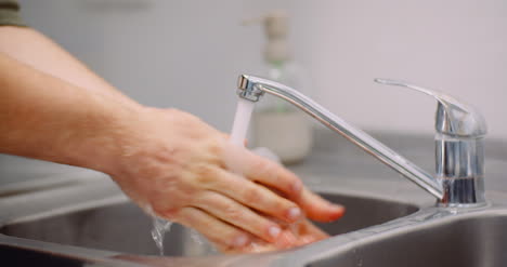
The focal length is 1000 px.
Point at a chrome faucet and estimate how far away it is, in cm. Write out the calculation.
Pixel: (447, 139)
Edges: (239, 81), (482, 168)
Size in pixels = √((482 - 239)² + (168 - 81)²) = 258 px
Real size ≈ 22.0 cm
Depth = focal length × real size / size in pixels = 1000 × 22.0 / 258 = 85.3 cm
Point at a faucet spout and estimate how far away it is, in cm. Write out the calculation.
Pixel: (341, 127)
Edges: (242, 75), (443, 194)
Size in pixels = √((443 - 242)² + (194 - 75)²) = 234 px
Real size ≈ 19.3 cm
Depth = focal length × real size / size in pixels = 1000 × 19.3 / 234 = 82.5 cm
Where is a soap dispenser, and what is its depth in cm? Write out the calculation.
Pixel: (275, 110)
Edges: (274, 11), (287, 163)
Size in pixels = √((287 - 274)² + (163 - 11)²) = 153 px
Real size ≈ 17.9 cm
Depth = focal length × real size / size in pixels = 1000 × 17.9 / 153 = 117.0 cm
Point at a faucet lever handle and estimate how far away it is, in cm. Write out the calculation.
Pixel: (450, 112)
Edges: (375, 79), (484, 133)
Size in pixels = √((484 - 375)² + (133 - 79)²) = 122 px
Real size ≈ 10.4 cm
Depth = focal length × real size / size in pixels = 1000 × 10.4 / 122 = 85.2 cm
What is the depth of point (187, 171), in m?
0.83
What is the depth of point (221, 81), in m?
1.33
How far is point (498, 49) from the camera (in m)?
1.08
